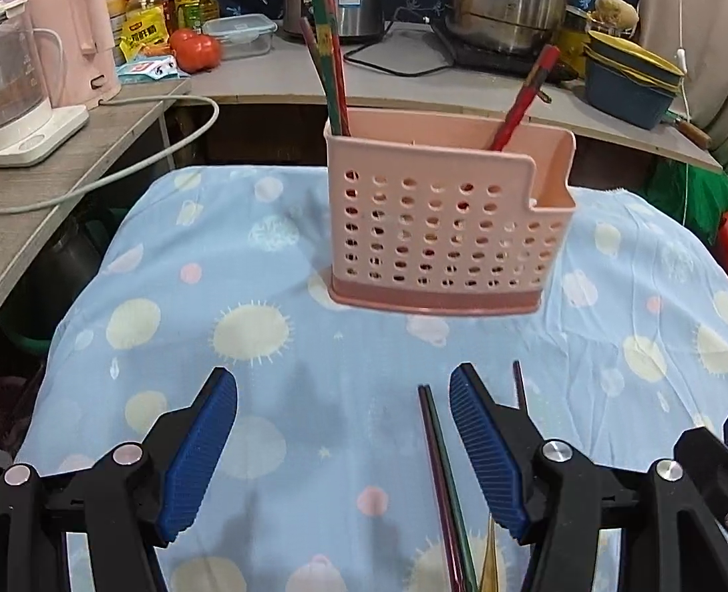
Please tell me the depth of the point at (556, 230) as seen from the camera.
I'd say 0.280 m.
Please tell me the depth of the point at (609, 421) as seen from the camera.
I'd say 0.267 m.
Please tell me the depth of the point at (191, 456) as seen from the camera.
I'd say 0.082 m.
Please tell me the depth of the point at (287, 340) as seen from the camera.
I'd say 0.312 m.
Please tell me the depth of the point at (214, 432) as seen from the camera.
I'd say 0.100 m.
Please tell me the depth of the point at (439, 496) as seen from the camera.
I'd say 0.236 m.
